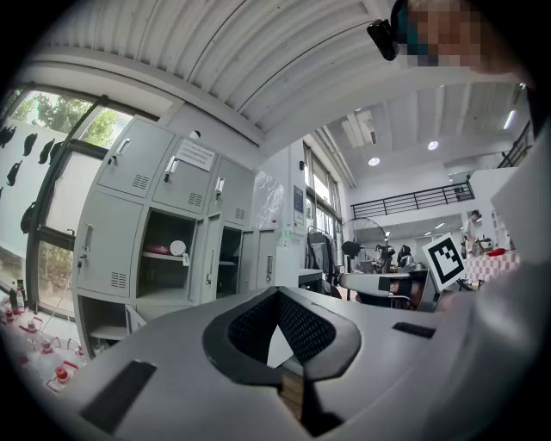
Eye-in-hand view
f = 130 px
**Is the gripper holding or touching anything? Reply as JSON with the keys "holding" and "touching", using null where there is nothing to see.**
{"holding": null, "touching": null}

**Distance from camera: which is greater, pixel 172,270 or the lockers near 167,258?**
Pixel 172,270

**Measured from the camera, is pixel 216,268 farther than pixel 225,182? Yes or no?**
No

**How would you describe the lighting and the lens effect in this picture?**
Bright indoor light, strong fisheye distortion, dark corners

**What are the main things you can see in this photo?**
There are grey metal lockers, bottles on the floor, large windows, an upper railing, a black-and-white square marker and part of a person.

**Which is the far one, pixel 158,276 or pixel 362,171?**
Pixel 362,171

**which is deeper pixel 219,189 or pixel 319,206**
Pixel 319,206

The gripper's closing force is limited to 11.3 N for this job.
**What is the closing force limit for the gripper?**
The gripper's closing force limit is 11.3 N.

